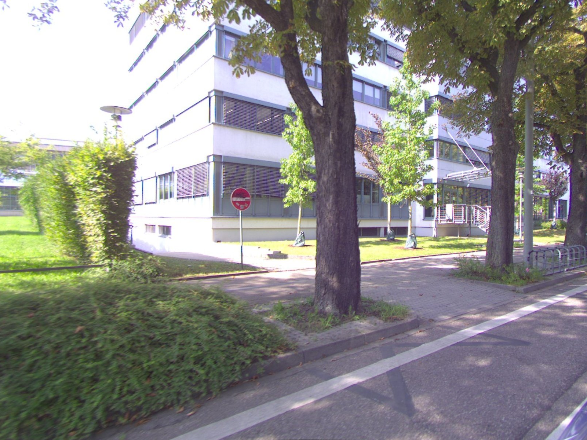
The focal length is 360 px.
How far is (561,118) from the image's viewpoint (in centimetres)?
1197

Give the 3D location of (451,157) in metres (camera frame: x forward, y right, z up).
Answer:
(26.82, 11.95, 4.55)

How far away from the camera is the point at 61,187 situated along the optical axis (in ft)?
33.4

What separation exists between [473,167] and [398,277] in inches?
920

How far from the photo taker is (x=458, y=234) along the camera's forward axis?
27.3 m

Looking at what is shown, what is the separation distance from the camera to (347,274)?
31.2 ft

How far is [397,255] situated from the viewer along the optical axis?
13.2 m

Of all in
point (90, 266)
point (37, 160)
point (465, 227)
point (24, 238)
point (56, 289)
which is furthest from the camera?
point (465, 227)

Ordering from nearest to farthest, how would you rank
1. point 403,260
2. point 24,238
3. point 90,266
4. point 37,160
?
1. point 90,266
2. point 37,160
3. point 403,260
4. point 24,238

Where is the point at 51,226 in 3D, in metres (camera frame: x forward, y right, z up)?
(11.55, -7.39, -0.20)

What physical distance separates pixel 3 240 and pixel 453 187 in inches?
1049

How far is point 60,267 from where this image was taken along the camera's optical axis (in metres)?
8.97

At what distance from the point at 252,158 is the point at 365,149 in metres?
6.11

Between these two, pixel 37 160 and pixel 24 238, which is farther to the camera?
pixel 24 238

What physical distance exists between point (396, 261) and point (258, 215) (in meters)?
8.72

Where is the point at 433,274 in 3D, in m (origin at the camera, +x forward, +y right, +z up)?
(9.45, 3.71, -1.39)

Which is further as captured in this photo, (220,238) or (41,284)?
(220,238)

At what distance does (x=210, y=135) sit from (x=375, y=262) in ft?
33.4

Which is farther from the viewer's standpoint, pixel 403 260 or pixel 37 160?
pixel 403 260

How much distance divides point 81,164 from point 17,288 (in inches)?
104

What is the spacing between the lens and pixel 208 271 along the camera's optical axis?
29.7 ft

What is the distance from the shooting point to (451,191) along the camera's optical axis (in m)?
26.8

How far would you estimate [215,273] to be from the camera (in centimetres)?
900
